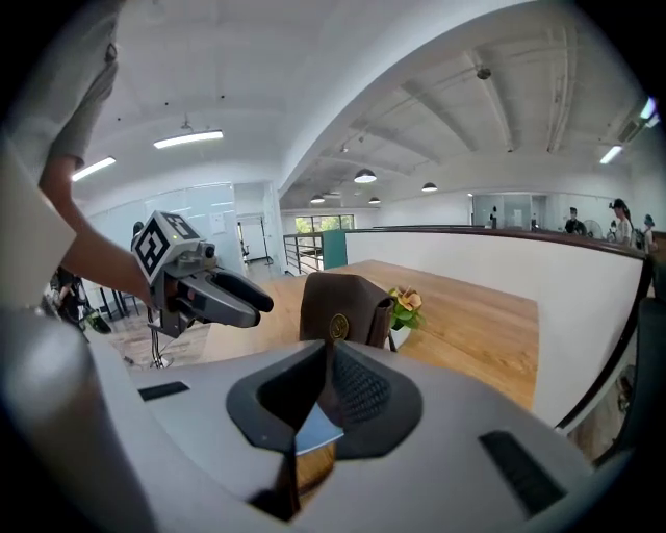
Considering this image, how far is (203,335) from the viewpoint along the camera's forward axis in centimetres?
155.8

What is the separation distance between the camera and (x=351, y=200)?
5619mm

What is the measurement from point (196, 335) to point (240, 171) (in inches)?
134.76

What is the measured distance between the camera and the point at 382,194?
577.0 cm

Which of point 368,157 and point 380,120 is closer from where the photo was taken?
point 380,120

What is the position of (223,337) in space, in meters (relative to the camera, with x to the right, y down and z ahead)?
(-0.319, 0.214, 0.372)

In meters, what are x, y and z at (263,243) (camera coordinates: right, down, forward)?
(-2.372, -0.687, 5.005)

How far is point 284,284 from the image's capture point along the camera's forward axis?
78.2 centimetres

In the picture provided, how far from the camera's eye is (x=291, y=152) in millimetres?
2508

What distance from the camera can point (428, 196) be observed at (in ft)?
15.510

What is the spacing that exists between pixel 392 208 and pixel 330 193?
241.2cm

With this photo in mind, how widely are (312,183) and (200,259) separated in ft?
18.809

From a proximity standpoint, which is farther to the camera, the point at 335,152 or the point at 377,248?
the point at 335,152

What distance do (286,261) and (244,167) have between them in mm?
2572

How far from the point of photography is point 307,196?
17.066 feet

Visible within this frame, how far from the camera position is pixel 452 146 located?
3211 mm

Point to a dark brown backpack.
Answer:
[340, 309]

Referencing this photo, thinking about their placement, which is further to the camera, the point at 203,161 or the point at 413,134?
the point at 413,134
